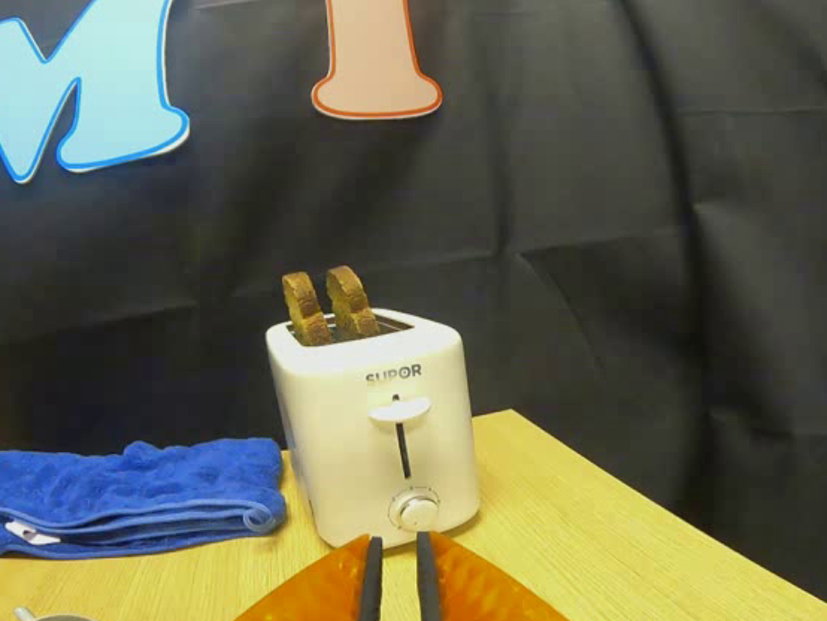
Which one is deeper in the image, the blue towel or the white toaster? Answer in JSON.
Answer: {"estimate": "blue towel"}
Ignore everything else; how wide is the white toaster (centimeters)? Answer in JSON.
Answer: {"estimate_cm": 11.2}
